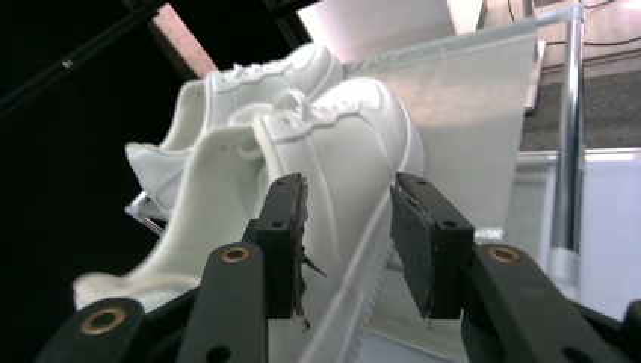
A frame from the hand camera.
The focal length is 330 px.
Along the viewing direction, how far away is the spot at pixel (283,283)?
About 7.7 centimeters.

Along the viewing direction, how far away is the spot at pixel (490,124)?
About 23.9 centimeters.

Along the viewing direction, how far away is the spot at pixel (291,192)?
About 9.2 centimeters.

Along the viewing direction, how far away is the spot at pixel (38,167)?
About 102.4 centimeters.

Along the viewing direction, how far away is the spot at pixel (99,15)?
About 110.5 centimeters.

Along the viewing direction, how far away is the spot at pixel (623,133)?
About 115.0 centimeters.

